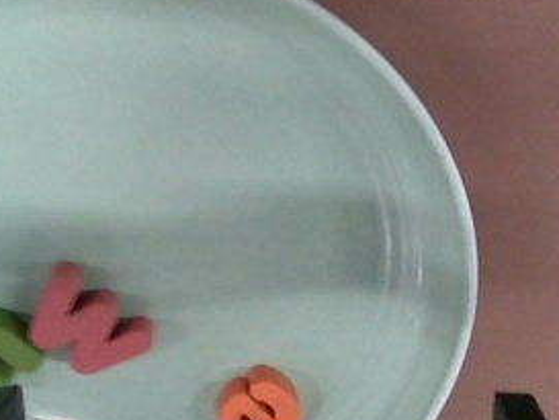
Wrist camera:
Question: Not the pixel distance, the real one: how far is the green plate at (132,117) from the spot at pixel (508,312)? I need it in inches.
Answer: 5.3 in.

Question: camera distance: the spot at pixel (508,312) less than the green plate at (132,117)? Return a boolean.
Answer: False

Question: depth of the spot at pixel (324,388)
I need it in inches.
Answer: 10.1 in.

